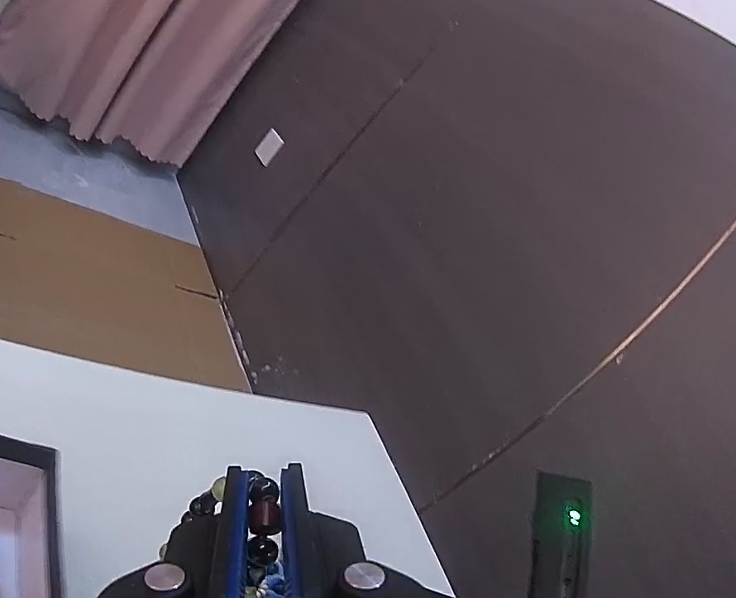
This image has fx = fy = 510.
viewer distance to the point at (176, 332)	110 centimetres
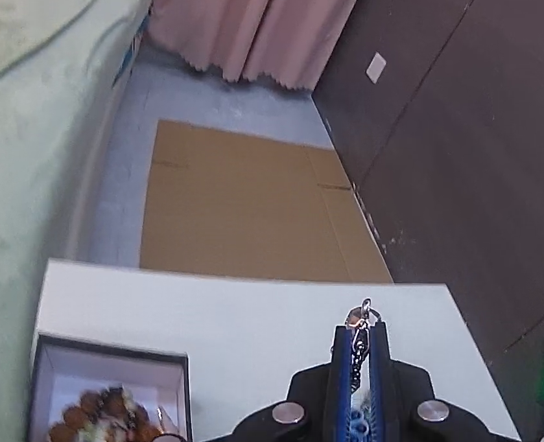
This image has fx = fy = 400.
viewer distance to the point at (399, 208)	112 centimetres
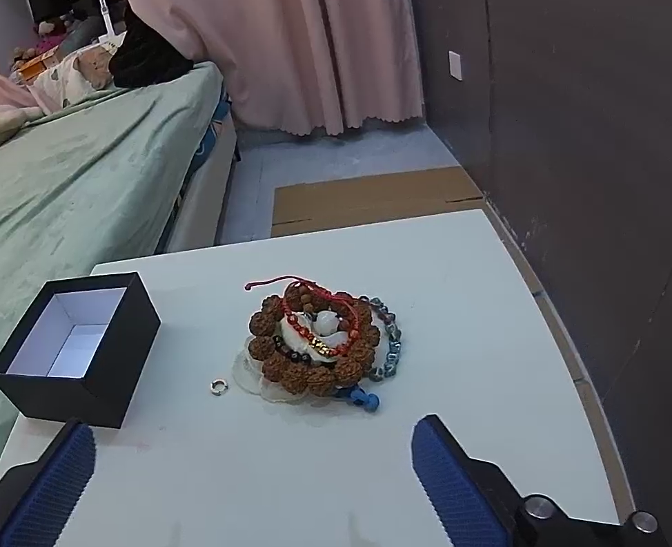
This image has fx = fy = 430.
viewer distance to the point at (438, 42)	135 centimetres
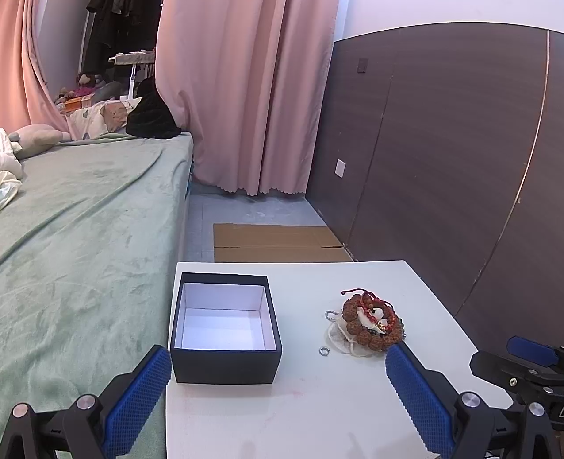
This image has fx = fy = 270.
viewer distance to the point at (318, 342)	32 centimetres
